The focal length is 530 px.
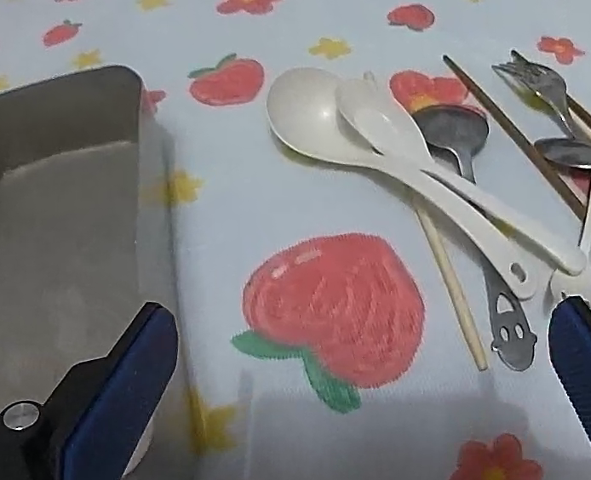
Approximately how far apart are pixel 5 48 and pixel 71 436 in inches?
16.62

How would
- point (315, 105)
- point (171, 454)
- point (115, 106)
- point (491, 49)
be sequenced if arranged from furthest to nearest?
point (491, 49) → point (315, 105) → point (115, 106) → point (171, 454)

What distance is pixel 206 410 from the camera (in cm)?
20.6

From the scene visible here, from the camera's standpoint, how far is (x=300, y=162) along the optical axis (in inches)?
10.95

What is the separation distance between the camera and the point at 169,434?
0.554 ft

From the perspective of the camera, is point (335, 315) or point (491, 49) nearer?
point (335, 315)

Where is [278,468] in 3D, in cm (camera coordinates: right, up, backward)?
(-0.9, -8.9, -19.0)

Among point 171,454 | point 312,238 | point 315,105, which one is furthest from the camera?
point 315,105

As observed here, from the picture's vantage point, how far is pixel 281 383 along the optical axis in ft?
0.69

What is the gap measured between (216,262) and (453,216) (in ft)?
0.37

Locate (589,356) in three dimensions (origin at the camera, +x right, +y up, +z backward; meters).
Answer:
(0.055, -0.024, -0.088)

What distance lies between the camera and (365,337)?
21.8 centimetres

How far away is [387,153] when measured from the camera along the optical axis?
0.27 m

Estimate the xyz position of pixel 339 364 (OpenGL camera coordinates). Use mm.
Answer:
(17, -52, -213)

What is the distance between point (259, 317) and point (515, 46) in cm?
25.5

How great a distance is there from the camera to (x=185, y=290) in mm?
240

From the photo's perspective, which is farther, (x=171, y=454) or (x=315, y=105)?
(x=315, y=105)

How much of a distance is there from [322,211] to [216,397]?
104mm

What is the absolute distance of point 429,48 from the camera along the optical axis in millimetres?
327

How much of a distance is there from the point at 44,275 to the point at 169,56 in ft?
0.60

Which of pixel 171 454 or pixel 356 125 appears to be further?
pixel 356 125

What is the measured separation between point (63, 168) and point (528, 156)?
0.876ft

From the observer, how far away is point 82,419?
79mm
